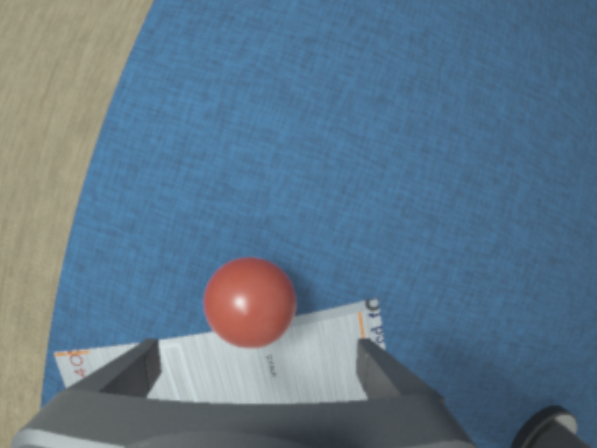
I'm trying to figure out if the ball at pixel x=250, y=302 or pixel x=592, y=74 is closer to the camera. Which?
ball at pixel x=250, y=302

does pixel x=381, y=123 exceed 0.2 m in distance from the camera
yes

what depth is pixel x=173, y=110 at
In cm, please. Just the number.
29.2

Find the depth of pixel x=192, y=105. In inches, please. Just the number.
11.5

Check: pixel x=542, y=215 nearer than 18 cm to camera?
no

